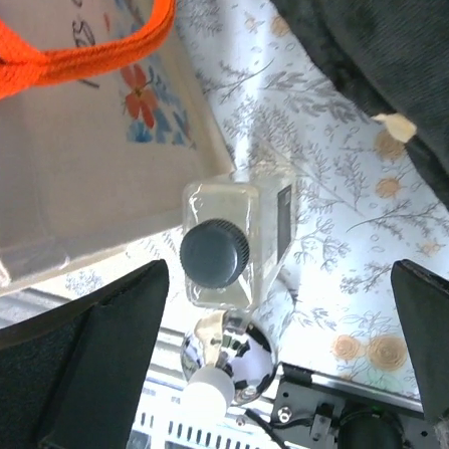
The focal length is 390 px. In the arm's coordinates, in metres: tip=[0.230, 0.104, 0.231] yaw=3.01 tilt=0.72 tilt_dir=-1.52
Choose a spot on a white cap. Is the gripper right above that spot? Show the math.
White cap: pixel (208, 394)
Where the gripper would land: (321, 193)
Gap right in the image ≈ -0.055 m
Gap up in the image ≈ -0.103 m
Image right, in the arm's axes = (cos(yaw), sin(yaw)) = (cos(3.01), sin(3.01)) = (-0.991, 0.131)
Image up, in the arm's axes = (-sin(yaw), cos(yaw)) = (-0.131, -0.991)
Move = gap right * image right + gap up * image up = -0.055 * (-0.991, 0.131) + (-0.103) * (-0.131, -0.991) = (0.068, 0.095) m
Target = tip + move = (0.230, 0.104) + (0.068, 0.095) = (0.298, 0.199) m
Length of the move = sqrt(0.068^2 + 0.095^2) = 0.117 m
Lined up (within 0.02 m)? 0.117 >= 0.02, so no
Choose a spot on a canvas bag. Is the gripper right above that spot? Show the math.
Canvas bag: pixel (93, 157)
Where the gripper would land: (321, 193)
Gap right in the image ≈ -0.093 m
Gap up in the image ≈ 0.039 m
Image right, in the arm's axes = (cos(yaw), sin(yaw)) = (cos(3.01), sin(3.01)) = (-0.991, 0.131)
Image up, in the arm's axes = (-sin(yaw), cos(yaw)) = (-0.131, -0.991)
Move = gap right * image right + gap up * image up = -0.093 * (-0.991, 0.131) + 0.039 * (-0.131, -0.991) = (0.087, -0.051) m
Target = tip + move = (0.230, 0.104) + (0.087, -0.051) = (0.317, 0.053) m
Length of the move = sqrt(0.087^2 + (-0.051)^2) = 0.101 m
Lined up (within 0.02 m)? 0.101 >= 0.02, so no
